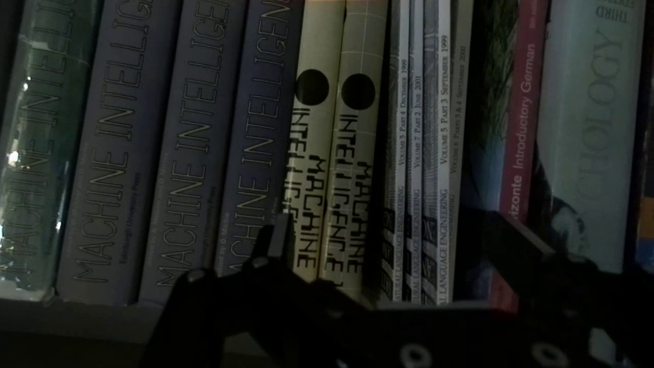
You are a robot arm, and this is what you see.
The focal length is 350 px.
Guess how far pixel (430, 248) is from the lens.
approx. 19.7 cm
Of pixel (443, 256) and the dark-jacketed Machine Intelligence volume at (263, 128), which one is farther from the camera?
the dark-jacketed Machine Intelligence volume at (263, 128)
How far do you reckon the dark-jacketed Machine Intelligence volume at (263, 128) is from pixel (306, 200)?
approx. 5.4 cm
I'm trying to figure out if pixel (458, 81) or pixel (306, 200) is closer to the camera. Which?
pixel (458, 81)
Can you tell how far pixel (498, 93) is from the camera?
approx. 19.1 cm
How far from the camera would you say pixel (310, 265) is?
approx. 22.7 cm
